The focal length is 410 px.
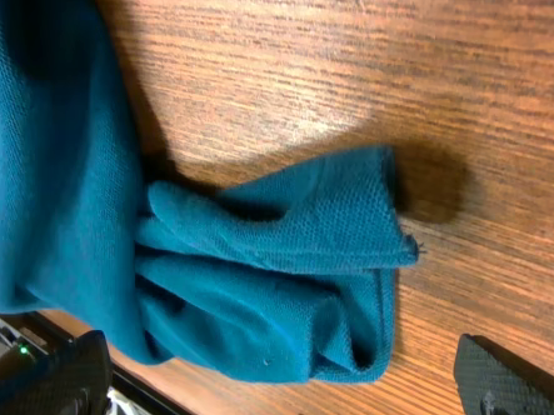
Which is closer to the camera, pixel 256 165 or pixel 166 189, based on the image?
pixel 256 165

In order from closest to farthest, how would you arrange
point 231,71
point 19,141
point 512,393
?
point 512,393
point 231,71
point 19,141

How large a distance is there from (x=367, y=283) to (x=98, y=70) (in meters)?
0.110

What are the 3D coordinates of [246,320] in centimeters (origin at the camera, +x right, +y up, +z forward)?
(-1.1, -4.4, 15.8)

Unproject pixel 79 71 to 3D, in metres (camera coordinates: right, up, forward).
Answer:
(-0.064, 0.044, 0.134)

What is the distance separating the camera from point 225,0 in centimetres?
9.9

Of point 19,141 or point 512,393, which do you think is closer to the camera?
point 512,393

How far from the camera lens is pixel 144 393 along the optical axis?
0.394 meters

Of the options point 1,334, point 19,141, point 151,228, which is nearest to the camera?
point 19,141

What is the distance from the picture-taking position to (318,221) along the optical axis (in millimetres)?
102

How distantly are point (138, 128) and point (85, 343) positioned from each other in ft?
0.289

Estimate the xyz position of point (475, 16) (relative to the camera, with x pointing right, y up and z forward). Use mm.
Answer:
(36, 35, 72)

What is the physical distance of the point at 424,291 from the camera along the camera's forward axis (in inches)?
4.69

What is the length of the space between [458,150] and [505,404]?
0.169 feet

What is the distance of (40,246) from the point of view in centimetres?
17.9

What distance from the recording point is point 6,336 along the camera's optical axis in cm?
49.2

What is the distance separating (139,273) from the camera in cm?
18.1

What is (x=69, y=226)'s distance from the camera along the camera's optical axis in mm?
169

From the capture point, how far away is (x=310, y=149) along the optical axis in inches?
4.39

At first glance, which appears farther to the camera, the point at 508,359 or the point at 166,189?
the point at 166,189

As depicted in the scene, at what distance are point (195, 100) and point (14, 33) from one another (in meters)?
0.054

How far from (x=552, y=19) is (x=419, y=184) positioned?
0.044 m

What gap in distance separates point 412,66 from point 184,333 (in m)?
0.149
